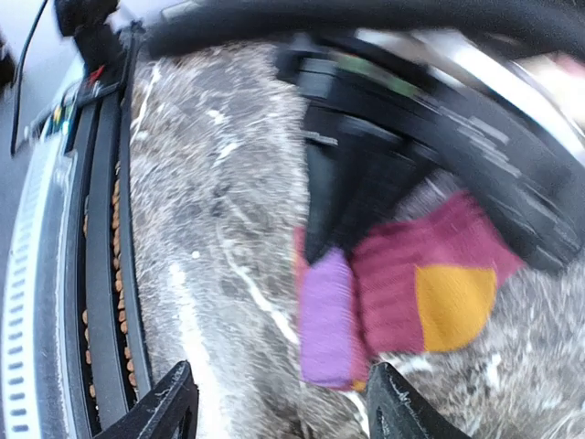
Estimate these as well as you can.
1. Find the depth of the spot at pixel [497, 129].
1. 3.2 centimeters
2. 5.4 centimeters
2. 5.4 centimeters
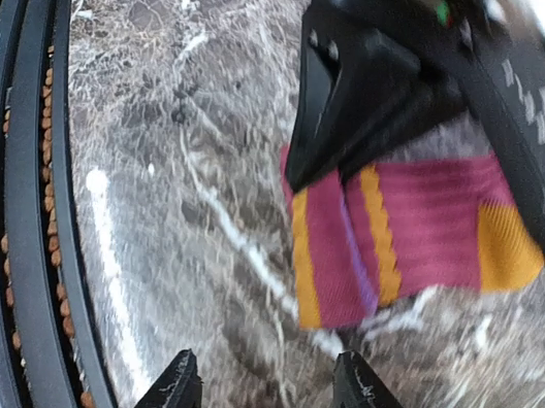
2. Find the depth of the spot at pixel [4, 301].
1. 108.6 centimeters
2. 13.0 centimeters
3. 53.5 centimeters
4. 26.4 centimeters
2. 13.0 centimeters
